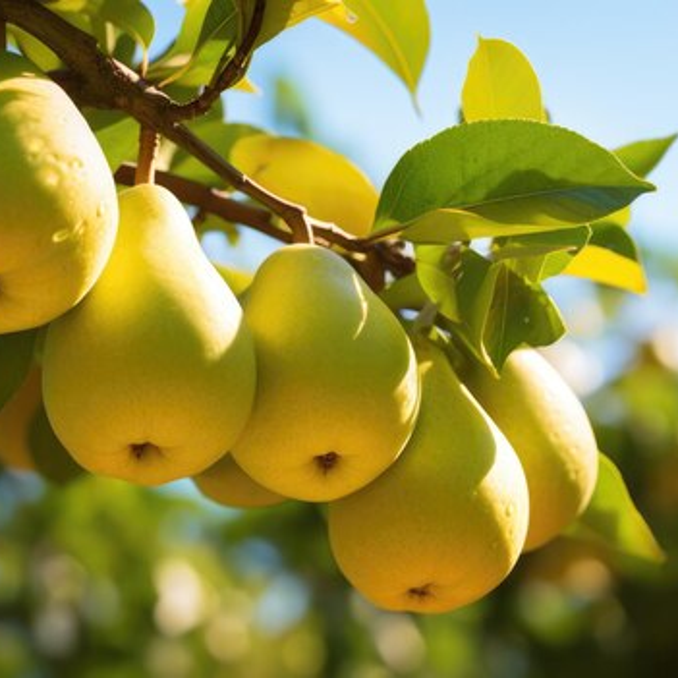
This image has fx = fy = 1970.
Input: What's the biggest dimension of the green leaf at (503,182), in centimetres?
Output: 9.4
Input: What does the ripe pear at (151,352) measure across, in centimetres?
Output: 6.6
Input: To grasp the green leaf at (503,182), what opening width is needed, in centimetres?
Output: 4.0
